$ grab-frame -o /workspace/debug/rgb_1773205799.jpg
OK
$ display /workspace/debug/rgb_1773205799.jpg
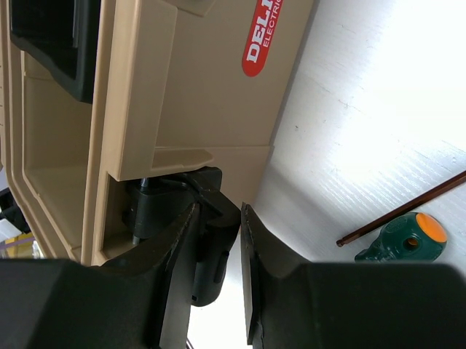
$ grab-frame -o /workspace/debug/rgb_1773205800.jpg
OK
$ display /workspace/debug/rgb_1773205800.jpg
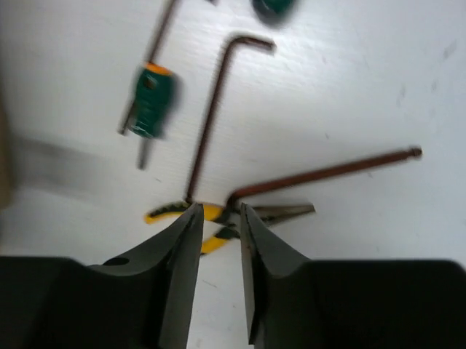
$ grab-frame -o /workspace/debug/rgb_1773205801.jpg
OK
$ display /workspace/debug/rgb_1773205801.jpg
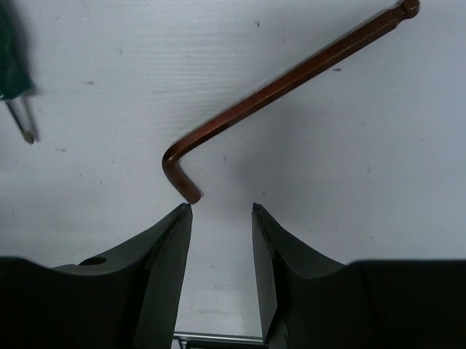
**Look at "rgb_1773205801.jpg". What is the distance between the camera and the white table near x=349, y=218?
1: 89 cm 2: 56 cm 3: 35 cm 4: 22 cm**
4

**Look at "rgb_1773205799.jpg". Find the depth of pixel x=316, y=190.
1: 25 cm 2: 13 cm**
1

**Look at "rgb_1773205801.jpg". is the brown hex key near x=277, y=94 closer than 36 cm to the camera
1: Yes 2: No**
1

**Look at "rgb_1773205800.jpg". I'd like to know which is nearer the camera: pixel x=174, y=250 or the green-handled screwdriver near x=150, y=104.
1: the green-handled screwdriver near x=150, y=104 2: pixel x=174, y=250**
2

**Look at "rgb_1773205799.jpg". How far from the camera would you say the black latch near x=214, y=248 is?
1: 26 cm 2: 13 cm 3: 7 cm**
2

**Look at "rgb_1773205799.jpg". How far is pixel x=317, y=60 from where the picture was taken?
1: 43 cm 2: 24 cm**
2

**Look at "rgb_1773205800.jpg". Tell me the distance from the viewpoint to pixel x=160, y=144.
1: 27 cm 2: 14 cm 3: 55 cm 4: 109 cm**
1

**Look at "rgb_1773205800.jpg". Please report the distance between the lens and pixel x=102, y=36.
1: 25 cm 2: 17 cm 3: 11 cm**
1

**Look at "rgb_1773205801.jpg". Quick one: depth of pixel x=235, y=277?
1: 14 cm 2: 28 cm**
2

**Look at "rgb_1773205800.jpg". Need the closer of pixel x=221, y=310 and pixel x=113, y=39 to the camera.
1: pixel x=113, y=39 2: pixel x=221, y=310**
1

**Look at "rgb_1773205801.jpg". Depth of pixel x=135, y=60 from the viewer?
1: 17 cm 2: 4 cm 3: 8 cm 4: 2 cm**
1

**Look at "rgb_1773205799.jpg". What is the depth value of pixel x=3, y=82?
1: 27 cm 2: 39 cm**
1

